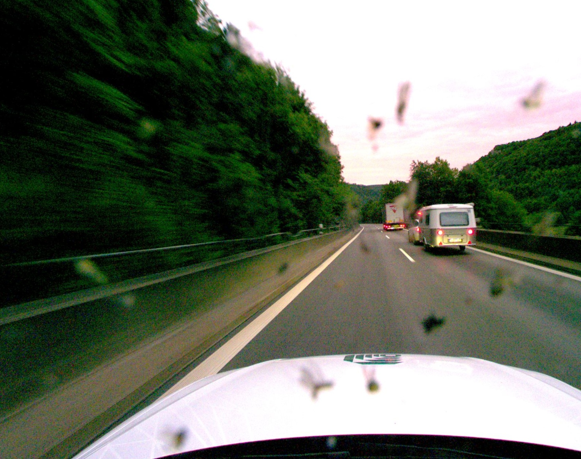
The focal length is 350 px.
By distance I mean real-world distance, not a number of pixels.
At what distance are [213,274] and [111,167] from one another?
770 cm

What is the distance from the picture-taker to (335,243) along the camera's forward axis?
23104 millimetres

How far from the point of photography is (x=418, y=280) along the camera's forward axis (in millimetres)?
8480

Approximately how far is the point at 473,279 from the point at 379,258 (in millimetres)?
6137

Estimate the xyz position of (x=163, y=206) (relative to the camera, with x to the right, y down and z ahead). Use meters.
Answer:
(-3.69, -0.71, 11.82)

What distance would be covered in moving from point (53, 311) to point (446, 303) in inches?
213

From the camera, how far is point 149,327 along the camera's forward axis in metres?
4.79

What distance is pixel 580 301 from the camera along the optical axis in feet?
17.4

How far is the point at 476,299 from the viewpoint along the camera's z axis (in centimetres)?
613

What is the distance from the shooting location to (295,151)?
51.8 meters

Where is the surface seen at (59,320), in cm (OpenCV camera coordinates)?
(-195, 78, 363)

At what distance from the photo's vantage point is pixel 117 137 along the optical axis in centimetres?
1794

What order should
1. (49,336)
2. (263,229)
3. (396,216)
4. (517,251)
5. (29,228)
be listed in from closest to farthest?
(49,336) → (29,228) → (517,251) → (263,229) → (396,216)

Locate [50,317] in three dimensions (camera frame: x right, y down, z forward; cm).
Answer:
(-196, 73, 353)

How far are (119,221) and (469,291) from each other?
8.63 m

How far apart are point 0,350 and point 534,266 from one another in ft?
37.9

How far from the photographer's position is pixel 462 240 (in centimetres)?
1311

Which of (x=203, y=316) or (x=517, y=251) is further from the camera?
(x=517, y=251)

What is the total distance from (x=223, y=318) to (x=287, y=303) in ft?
5.23

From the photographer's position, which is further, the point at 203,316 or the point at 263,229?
the point at 263,229

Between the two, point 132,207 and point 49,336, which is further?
point 132,207

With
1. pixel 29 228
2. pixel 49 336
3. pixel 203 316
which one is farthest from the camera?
pixel 29 228

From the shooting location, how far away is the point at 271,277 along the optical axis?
31.3ft
